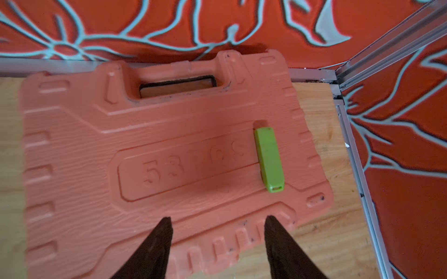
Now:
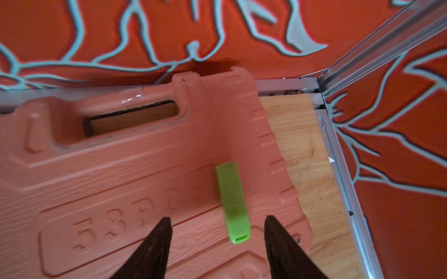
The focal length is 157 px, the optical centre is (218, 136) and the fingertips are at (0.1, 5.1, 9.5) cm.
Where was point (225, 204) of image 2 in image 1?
[265, 159]
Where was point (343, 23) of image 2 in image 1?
[368, 16]
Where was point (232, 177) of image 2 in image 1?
[271, 138]
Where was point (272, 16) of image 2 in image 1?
[307, 5]
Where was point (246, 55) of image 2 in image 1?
[276, 42]
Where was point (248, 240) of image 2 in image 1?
[282, 192]
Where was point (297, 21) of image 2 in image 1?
[328, 11]
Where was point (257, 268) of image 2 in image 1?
[288, 216]
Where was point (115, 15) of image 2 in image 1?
out of view
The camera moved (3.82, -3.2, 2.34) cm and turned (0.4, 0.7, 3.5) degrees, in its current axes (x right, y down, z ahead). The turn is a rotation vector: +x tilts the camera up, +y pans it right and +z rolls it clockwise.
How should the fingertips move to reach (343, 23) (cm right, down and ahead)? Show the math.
In image 1: (368, 16)
Lens distortion: small, but non-square pixels can throw off triangulation
Estimated depth ≈ 18.9 cm
Right of the camera ≈ 15.1 cm
Down from the camera ≈ -12.7 cm
Offset = (right, down, depth) − fingertips = (15.1, -12.7, 18.9) − (0.1, 5.1, 9.5) = (15.0, -17.8, 9.4) cm
Between the fingers? no
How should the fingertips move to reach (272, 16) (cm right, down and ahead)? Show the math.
In image 1: (307, 5)
Lens distortion: small
Without the rotation = (307, 5) rotated by (-0.4, -0.7, -3.5) degrees = (296, 3)
Disparity in x = 296 − 272 = 24 px
Pixels from centre = 296 − 218 = 78 px
Depth = (focal length × move right − pixels from centre × move ahead) ÷ disparity = (157 × 3.82 − 78 × 2.34) ÷ 24 = (599.74 − 182.52) ÷ 24 = 417.22 ÷ 24 = 17.4 cm
Right of the camera ≈ 6.0 cm
Down from the camera ≈ -12.5 cm
Offset = (right, down, depth) − fingertips = (6.0, -12.5, 17.4) − (0.1, 5.1, 9.5) = (5.9, -17.6, 7.9) cm
Between the fingers? no
